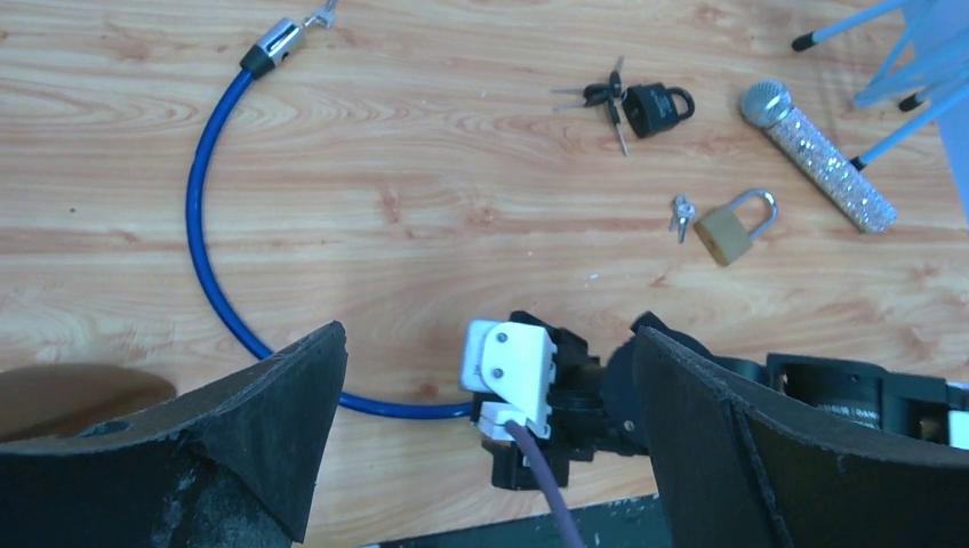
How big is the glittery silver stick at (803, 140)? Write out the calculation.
Physical size: about 23.4 cm
Opposite edges: (750, 87), (888, 225)
Apparent size = sqrt((888 - 750)^2 + (225 - 87)^2) = 195 px
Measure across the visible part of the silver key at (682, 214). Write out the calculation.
Physical size: about 5.0 cm
Opposite edges: (679, 242), (685, 198)
Apparent size = sqrt((685 - 679)^2 + (242 - 198)^2) = 44 px
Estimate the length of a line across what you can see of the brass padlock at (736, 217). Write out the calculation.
Physical size: about 4.7 cm
Opposite edges: (727, 204), (752, 239)
Apparent size = sqrt((752 - 727)^2 + (239 - 204)^2) = 43 px
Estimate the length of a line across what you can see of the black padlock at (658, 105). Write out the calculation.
Physical size: about 5.2 cm
Opposite edges: (651, 85), (667, 129)
Apparent size = sqrt((667 - 651)^2 + (129 - 85)^2) = 47 px
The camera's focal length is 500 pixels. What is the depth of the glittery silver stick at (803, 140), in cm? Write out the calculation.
Depth = focal length * physical size / apparent size = 500 * 23.4 / 195 = 60.0 cm
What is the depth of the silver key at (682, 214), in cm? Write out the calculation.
Depth = focal length * physical size / apparent size = 500 * 5.0 / 44 = 56.8 cm
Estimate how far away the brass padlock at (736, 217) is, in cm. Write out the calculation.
Depth = focal length * physical size / apparent size = 500 * 4.7 / 43 = 54.7 cm
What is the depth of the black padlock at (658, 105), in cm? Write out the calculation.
Depth = focal length * physical size / apparent size = 500 * 5.2 / 47 = 55.3 cm
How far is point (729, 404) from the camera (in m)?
0.091
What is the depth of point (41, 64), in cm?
40.3
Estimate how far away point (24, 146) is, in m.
0.386
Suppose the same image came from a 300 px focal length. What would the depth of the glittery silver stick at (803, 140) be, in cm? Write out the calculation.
Depth = focal length * physical size / apparent size = 300 * 23.4 / 195 = 36.0 cm
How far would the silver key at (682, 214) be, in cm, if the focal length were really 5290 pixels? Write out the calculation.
Depth = focal length * physical size / apparent size = 5290 * 5.0 / 44 = 601.1 cm
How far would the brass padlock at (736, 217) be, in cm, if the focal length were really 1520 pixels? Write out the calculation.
Depth = focal length * physical size / apparent size = 1520 * 4.7 / 43 = 166.1 cm
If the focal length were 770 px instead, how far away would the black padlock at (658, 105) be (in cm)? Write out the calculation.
Depth = focal length * physical size / apparent size = 770 * 5.2 / 47 = 85.2 cm
